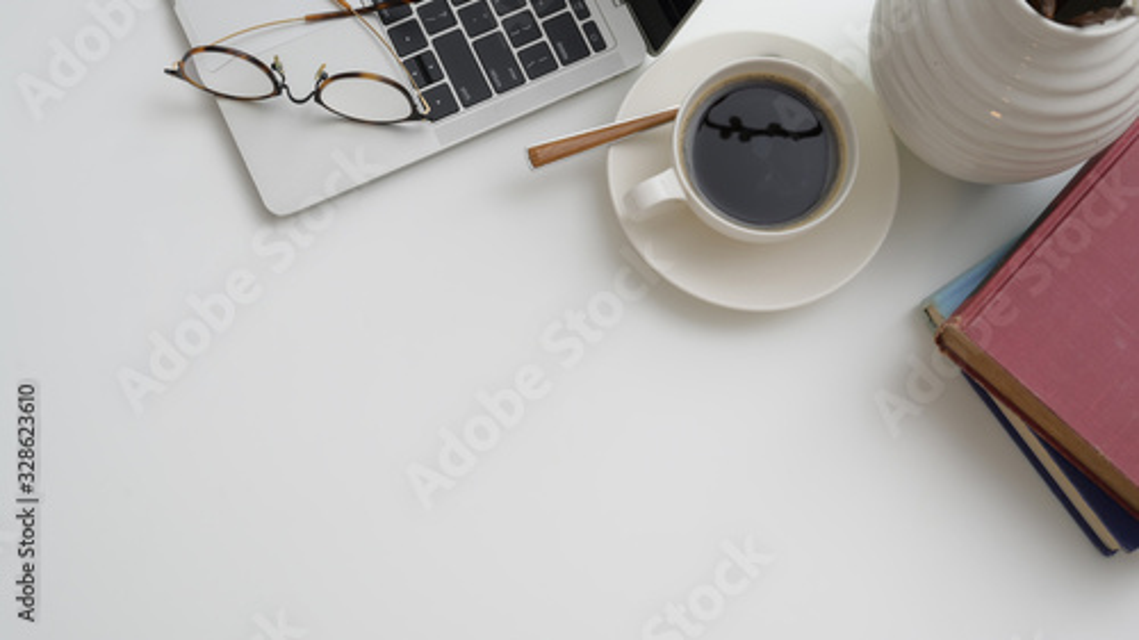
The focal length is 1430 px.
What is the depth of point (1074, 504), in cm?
68.8
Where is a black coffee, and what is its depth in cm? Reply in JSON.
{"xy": [764, 153], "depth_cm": 67.9}
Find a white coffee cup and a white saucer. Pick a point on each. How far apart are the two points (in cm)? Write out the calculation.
White coffee cup: at (757, 153), depth ≈ 67.8 cm
White saucer: at (730, 256), depth ≈ 68.9 cm
Offset in the image plane ≈ 5.0 cm
Depth offset = 68.9 - 67.8 = 1.1 cm
Distance = sqrt(offset in the image plane^2 + depth offset^2) = sqrt(5.0^2 + 1.1^2) = 5.1 cm
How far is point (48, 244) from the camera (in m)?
0.70
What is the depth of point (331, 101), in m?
0.69
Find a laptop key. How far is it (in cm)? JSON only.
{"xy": [463, 69], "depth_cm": 69.8}
